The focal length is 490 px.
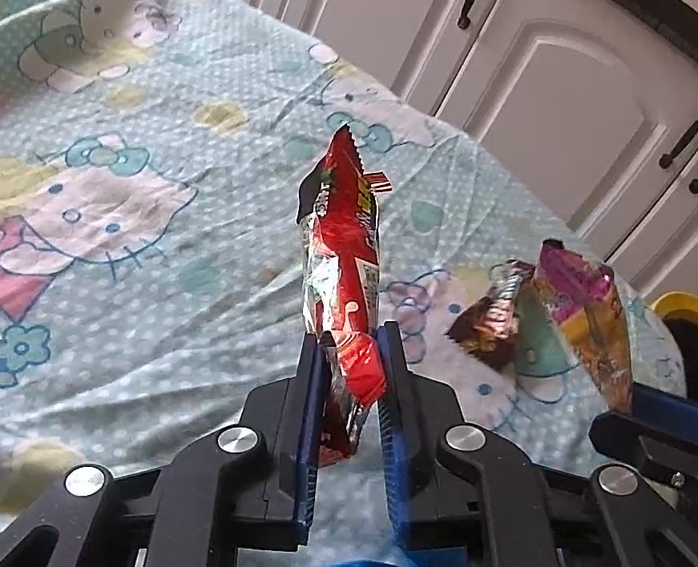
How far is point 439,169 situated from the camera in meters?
0.298

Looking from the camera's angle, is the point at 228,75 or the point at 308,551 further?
the point at 228,75

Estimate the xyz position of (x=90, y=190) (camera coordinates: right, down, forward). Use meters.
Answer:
(-0.112, -0.038, 0.189)

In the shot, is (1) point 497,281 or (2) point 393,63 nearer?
(1) point 497,281

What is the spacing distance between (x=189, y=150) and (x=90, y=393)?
135 millimetres

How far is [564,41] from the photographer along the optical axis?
0.628m

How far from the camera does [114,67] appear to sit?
0.809ft

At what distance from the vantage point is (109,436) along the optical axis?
0.133 metres

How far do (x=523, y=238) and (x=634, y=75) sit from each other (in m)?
0.511

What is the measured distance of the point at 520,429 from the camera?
196mm

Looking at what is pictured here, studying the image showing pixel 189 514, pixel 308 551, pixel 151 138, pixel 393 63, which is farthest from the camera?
pixel 393 63

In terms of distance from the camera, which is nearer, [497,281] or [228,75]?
[497,281]

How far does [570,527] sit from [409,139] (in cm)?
27.5

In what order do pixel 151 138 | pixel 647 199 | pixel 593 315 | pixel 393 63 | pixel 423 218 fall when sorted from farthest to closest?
pixel 393 63
pixel 647 199
pixel 423 218
pixel 151 138
pixel 593 315

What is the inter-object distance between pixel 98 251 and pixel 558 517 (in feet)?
0.572

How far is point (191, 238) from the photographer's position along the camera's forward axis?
7.69 inches

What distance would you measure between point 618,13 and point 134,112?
669mm

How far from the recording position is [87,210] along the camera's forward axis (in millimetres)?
182

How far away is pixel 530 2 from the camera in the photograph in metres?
0.626

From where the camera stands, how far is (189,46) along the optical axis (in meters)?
0.288

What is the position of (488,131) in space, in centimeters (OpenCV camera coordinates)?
(23.6, -25.1, 77.8)

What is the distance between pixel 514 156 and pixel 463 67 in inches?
6.77

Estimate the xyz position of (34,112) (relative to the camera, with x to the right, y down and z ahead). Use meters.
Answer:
(-0.160, -0.082, 0.203)
